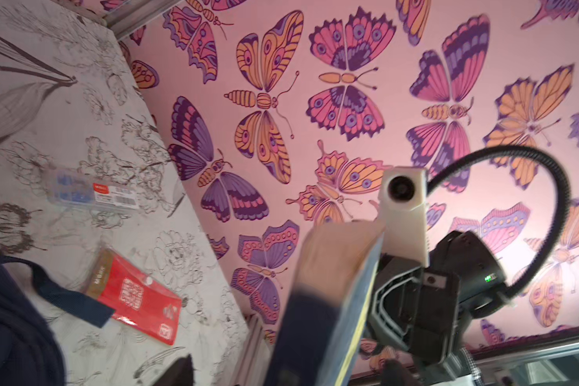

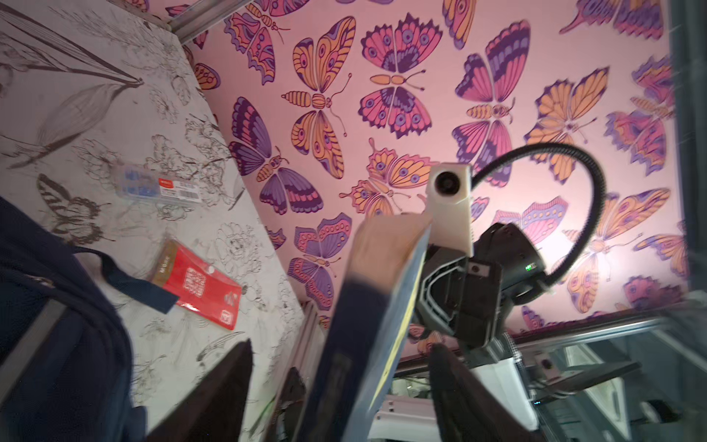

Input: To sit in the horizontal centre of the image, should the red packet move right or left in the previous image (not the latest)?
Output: Right
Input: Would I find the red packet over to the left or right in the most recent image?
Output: Left
